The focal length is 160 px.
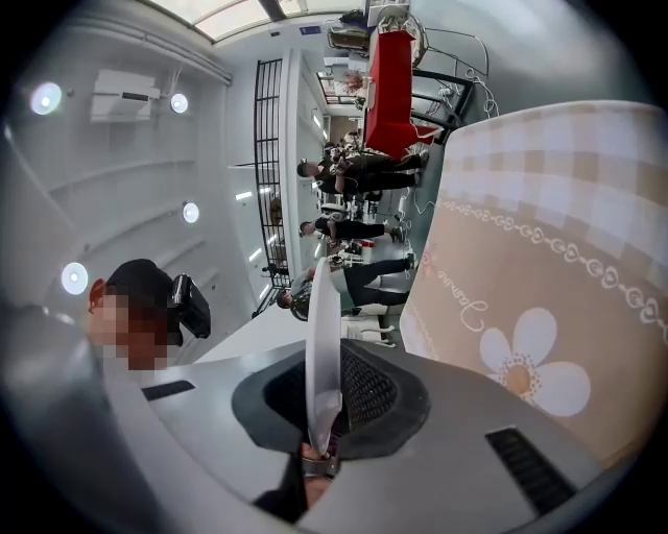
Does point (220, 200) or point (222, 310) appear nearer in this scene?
point (220, 200)

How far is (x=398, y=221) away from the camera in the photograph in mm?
2495

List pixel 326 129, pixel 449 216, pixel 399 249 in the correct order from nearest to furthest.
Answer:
pixel 449 216, pixel 399 249, pixel 326 129

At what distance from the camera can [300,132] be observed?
352.6cm

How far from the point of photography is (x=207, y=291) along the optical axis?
5029 millimetres

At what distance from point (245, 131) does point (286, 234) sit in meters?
3.51

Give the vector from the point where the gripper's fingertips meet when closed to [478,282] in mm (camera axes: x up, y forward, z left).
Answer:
(20, 104, -245)

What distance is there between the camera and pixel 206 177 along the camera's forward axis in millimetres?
4036

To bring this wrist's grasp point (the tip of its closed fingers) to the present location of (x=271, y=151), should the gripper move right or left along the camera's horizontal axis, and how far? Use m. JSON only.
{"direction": "left", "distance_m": 1.816}

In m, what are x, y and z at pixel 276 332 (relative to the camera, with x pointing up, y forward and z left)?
(-1.244, 2.577, 1.069)

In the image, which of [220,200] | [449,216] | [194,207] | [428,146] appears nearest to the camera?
[449,216]

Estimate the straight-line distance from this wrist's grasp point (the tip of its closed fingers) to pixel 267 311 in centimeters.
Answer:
333.6

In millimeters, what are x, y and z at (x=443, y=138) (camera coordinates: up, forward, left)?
(1142, 1057, -980)

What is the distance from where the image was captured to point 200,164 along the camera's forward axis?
379.7 centimetres

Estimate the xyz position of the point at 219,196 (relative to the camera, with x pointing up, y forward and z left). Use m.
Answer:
(2.272, 4.489, 4.010)

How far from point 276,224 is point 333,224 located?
336.6 centimetres

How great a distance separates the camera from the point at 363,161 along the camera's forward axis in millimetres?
1669

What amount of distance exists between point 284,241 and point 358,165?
4.07 m

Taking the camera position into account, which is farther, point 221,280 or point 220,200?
point 221,280

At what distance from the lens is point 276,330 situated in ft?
8.59

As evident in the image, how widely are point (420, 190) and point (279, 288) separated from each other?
591.0 centimetres

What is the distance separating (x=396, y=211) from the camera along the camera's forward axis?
2.64 metres

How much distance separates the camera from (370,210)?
4.81 meters

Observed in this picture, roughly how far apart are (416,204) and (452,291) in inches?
73.18

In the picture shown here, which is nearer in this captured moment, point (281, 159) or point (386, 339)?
point (386, 339)

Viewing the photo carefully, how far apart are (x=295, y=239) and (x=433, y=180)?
165.47 inches

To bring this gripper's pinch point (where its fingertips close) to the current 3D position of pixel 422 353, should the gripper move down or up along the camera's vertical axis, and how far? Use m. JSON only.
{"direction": "down", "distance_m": 0.191}
